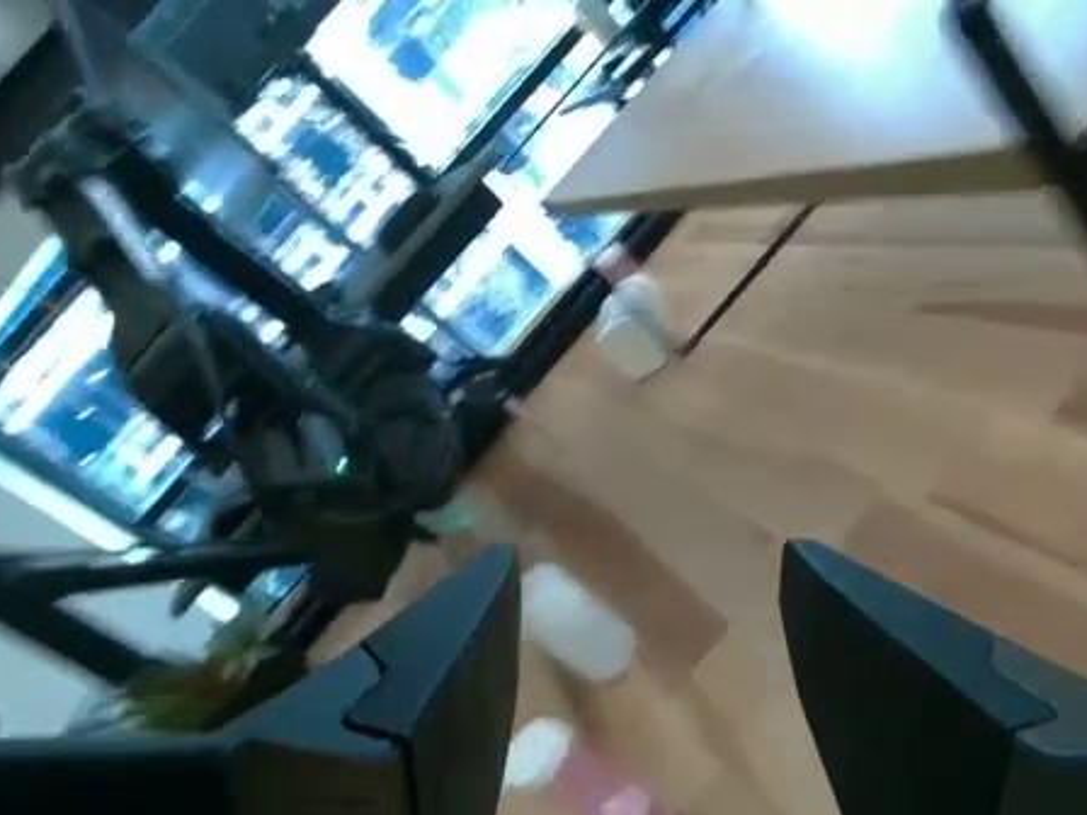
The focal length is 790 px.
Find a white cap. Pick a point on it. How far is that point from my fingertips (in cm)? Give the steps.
Where the fingertips would meet: at (665, 572), depth ≈ 10.9 cm
White cap: at (542, 741), depth ≈ 29.0 cm
Forward = object depth - fingertip depth = 29.0 - 10.9 = 18.1 cm
Right of the fingertips ≈ -2.8 cm
Down from the fingertips ≈ 9.3 cm
Straight-line distance = √(forward² + right² + down²) = √(18.1² + (-2.8)² + 9.3²) = 20.5 cm
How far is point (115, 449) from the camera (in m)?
3.126
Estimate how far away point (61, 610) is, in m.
0.679
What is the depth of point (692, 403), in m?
0.513
